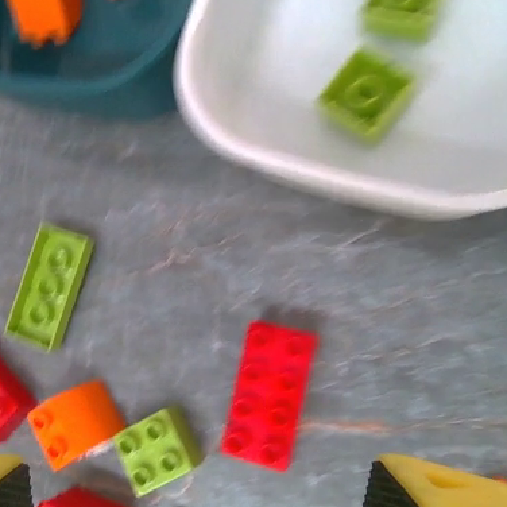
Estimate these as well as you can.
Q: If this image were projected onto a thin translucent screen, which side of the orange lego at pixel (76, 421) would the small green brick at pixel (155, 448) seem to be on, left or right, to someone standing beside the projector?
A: Right
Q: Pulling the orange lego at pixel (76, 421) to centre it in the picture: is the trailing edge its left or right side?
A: Left
